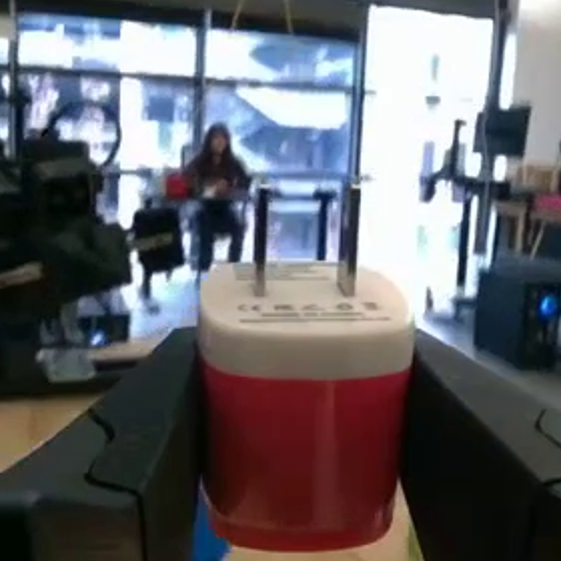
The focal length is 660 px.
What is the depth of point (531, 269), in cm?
334.3
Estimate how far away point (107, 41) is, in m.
4.17
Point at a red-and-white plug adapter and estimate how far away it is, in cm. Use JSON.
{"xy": [305, 405], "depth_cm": 8.7}
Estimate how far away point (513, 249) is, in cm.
368.2
